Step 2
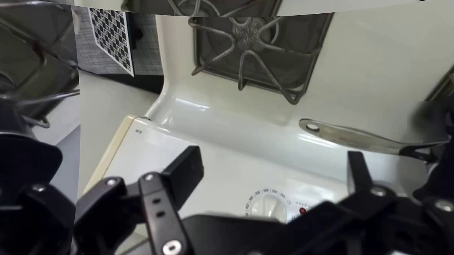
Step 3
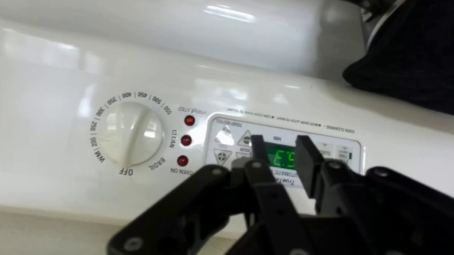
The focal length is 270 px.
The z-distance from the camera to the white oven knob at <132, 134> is 21.5 cm.
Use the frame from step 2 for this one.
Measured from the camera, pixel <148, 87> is 53.0 cm away.
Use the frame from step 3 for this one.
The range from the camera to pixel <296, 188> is 24.8 cm.
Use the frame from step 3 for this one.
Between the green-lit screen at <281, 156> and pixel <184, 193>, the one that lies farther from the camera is the green-lit screen at <281, 156>.
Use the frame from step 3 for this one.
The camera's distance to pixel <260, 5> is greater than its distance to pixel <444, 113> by 8.6 cm.
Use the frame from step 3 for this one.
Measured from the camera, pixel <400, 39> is 17.8 cm away.
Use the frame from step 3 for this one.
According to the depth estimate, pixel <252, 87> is 25.5 cm from the camera.
